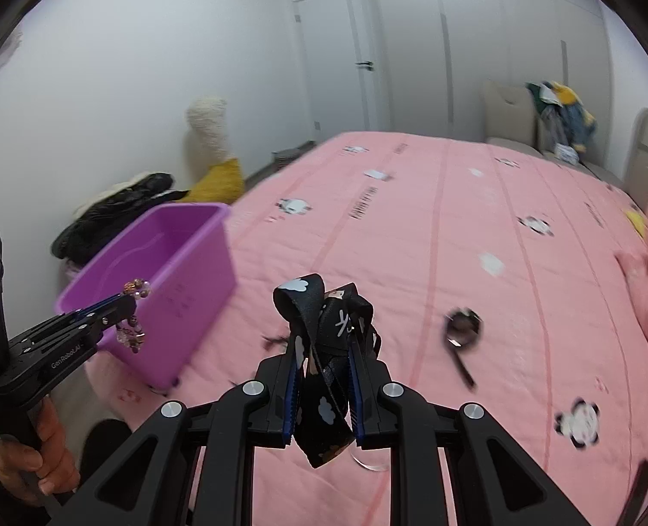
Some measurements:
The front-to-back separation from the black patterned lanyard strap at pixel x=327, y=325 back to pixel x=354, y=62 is 212.8 centimetres.
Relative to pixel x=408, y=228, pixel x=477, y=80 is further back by 77.0 centimetres.
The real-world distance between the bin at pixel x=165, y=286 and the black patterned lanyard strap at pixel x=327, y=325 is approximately 32.0 centimetres.
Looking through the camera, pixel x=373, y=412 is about 6.9 centimetres away.
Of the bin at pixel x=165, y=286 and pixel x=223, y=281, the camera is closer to the bin at pixel x=165, y=286.
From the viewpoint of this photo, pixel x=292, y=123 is 271.7 centimetres away.
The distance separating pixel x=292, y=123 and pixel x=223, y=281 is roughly 275.9 centimetres.
